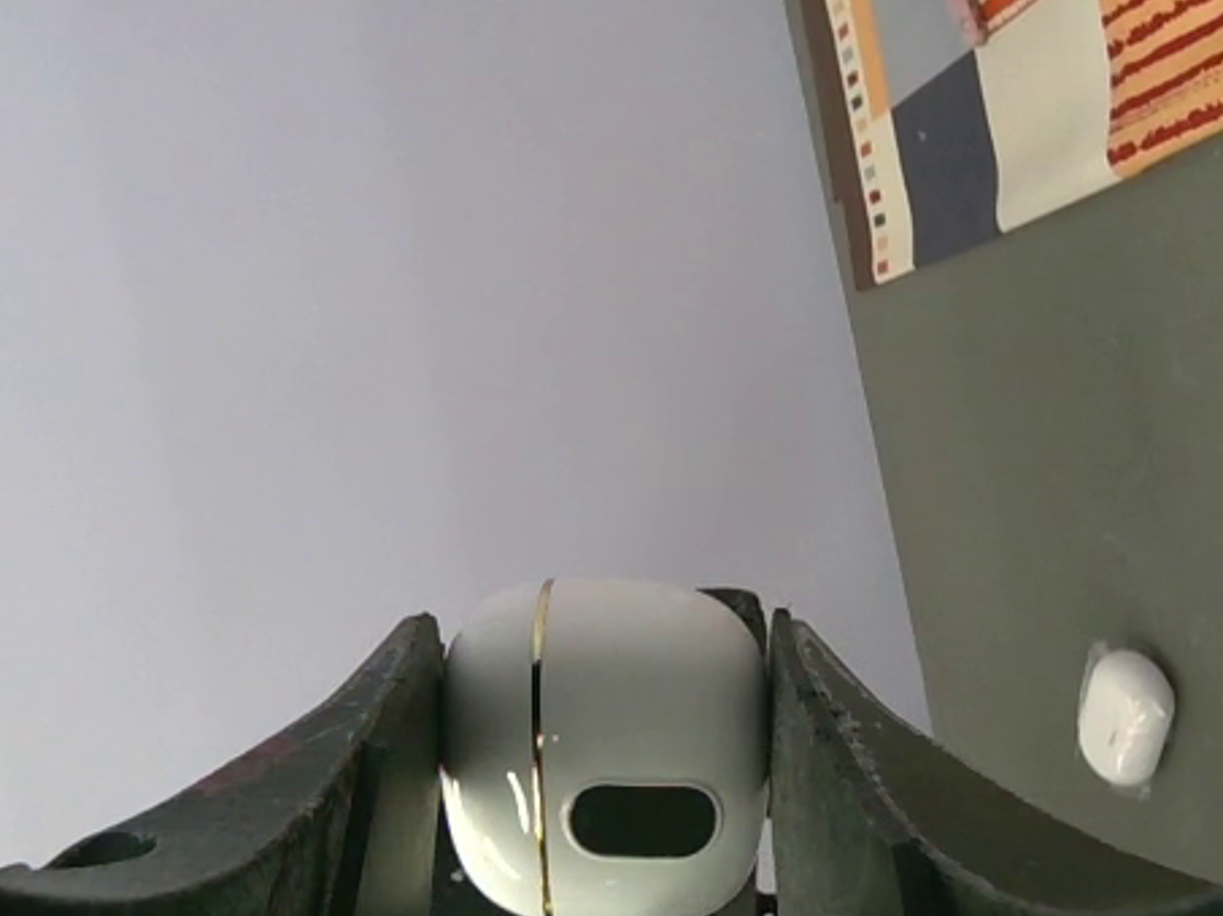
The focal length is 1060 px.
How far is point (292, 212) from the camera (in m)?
0.68
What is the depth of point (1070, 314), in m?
0.47
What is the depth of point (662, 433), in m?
0.72
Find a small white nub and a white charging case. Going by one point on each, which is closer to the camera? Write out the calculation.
Small white nub: pixel (1127, 695), depth ≈ 45.5 cm
White charging case: pixel (606, 741), depth ≈ 13.4 cm
Depths: 13.4 < 45.5
Closer: white charging case
